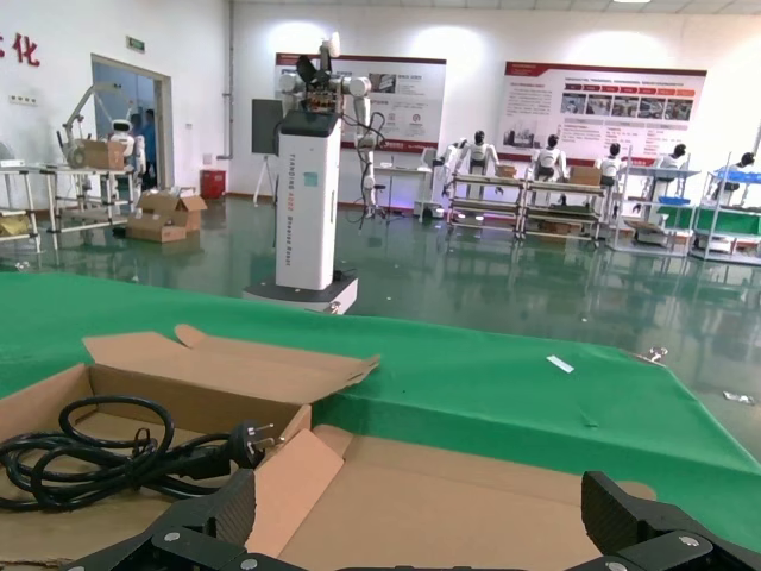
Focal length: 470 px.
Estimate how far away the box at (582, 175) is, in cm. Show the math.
True size ≈ 35.6 cm
Opposite edges: (570, 174), (601, 177)
Size in pixels = √((601 − 570)² + (177 − 174)²) = 31 px
Distance from the camera = focal length × true size ÷ size in pixels = 470 × 35.6 ÷ 31 = 539.7 cm
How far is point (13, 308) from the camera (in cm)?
75.3
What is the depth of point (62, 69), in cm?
476.4
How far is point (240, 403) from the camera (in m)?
0.454
